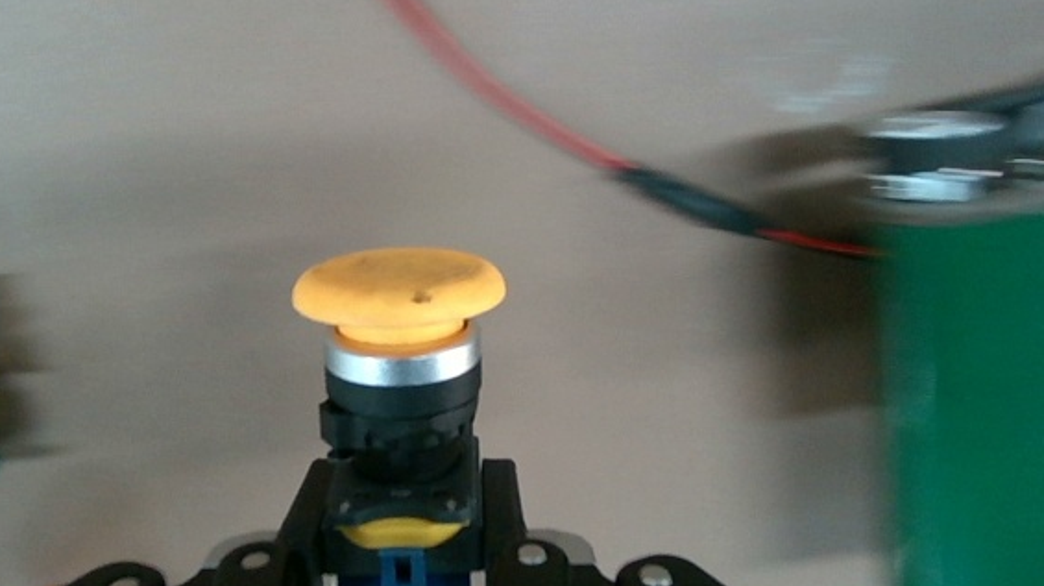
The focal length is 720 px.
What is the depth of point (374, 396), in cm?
12.7
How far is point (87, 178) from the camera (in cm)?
25.6
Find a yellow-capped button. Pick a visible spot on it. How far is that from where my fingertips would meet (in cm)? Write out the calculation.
Where the fingertips would meet: at (413, 500), depth ≈ 16.4 cm
Yellow-capped button: at (401, 294), depth ≈ 12.9 cm
Ahead = object depth − fingertip depth = 12.9 − 16.4 = -3.5 cm
Right of the fingertips ≈ 0.0 cm
Down from the fingertips ≈ -5.1 cm
Total distance = √(ahead² + right² + down²) = √((-3.5)² + 0.0² + (-5.1)²) = 6.2 cm
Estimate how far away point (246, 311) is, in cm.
27.1
